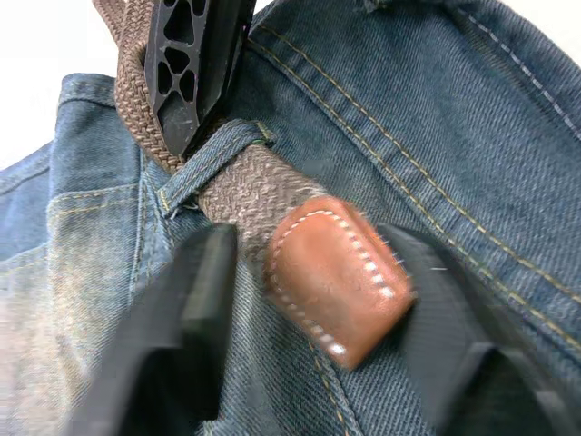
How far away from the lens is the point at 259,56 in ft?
0.453

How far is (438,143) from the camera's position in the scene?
10.3cm

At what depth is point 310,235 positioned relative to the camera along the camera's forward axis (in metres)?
0.086

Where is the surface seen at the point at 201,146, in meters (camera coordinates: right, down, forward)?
(-0.030, -0.023, 0.120)

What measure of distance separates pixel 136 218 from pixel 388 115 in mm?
96

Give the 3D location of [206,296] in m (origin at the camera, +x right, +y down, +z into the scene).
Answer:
(-0.015, 0.014, 0.064)

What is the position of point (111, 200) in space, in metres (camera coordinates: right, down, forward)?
(-0.069, -0.006, 0.138)

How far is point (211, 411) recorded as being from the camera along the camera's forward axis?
6.7cm

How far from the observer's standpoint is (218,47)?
109 mm

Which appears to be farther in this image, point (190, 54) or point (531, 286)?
point (190, 54)

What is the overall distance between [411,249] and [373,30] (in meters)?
0.081

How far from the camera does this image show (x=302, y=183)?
9.6cm

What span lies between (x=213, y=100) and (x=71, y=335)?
0.093 metres

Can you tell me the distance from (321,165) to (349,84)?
0.097ft

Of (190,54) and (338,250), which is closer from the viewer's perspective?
(338,250)

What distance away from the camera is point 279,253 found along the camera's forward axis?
8.9cm

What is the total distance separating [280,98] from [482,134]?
0.069 metres

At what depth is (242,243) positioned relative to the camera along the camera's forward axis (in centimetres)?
9.6

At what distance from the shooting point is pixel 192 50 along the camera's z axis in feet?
0.358

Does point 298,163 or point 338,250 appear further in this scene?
point 298,163

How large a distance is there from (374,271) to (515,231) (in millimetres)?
39
